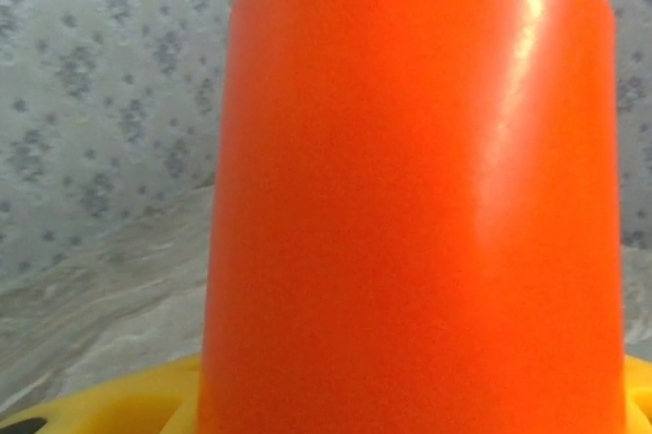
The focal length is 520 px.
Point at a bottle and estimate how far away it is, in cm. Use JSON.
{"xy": [415, 202], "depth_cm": 4.9}
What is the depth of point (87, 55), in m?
0.485
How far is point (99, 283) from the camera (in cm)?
45.6
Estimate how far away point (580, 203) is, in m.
0.054
